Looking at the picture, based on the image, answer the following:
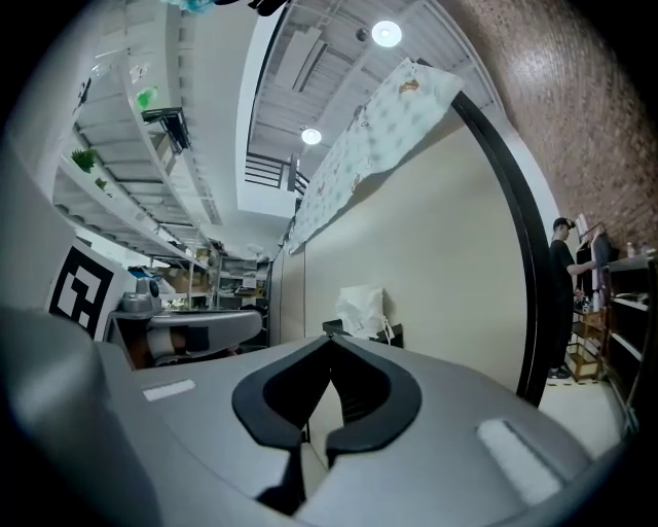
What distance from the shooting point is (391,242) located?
1.126 feet

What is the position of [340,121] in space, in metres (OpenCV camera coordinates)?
(0.368, -4.274, 3.893)

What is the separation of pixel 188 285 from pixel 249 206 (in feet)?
6.104

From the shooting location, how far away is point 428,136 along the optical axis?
0.820 ft

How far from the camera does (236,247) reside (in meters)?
3.489

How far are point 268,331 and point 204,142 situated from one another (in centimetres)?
281.9

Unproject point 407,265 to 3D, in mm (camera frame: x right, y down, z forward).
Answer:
(160, 12, 296)

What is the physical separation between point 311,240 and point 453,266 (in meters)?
0.743

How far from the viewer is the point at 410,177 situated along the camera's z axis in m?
0.298

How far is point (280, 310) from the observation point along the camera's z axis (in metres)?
1.694

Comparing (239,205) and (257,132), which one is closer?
(239,205)

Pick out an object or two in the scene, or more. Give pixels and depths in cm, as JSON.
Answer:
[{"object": "roll", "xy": [360, 310], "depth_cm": 29.8}]

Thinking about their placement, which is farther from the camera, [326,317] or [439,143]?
[326,317]

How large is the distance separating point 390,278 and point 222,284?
13.045ft

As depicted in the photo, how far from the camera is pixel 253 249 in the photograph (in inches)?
138.12

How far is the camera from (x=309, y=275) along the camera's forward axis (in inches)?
33.31

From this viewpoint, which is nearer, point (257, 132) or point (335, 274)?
point (335, 274)

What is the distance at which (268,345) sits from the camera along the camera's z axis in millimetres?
2322
